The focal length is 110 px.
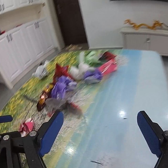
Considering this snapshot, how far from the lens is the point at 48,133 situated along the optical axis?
0.255 ft

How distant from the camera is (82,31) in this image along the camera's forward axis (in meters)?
2.19

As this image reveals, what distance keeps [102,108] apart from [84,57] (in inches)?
8.80

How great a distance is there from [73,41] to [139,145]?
2.62m

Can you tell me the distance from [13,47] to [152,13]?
7.463 ft

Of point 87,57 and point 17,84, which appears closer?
point 87,57

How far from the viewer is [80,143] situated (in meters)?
0.18

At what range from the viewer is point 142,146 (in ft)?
0.45

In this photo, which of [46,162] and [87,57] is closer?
[46,162]

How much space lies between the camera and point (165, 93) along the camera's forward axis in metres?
0.21

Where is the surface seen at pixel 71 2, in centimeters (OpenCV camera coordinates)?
(-36.0, -179.4, 183.4)

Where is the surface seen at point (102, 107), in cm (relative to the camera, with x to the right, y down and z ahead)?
(4.2, 5.4, 23.7)

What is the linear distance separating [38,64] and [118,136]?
2230 millimetres

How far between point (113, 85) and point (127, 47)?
1071 mm

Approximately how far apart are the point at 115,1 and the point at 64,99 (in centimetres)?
146.2

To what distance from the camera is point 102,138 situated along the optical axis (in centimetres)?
17.8

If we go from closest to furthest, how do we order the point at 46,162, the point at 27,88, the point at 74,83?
the point at 46,162
the point at 74,83
the point at 27,88

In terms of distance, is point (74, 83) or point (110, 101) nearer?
point (110, 101)

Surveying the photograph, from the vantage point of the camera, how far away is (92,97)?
27.2 cm

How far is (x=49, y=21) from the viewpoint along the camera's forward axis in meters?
2.09

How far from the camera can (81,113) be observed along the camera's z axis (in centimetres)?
23.8

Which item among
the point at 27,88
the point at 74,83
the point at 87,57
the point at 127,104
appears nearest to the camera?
the point at 127,104

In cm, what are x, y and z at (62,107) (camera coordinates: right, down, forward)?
(-5.6, 6.0, 26.1)
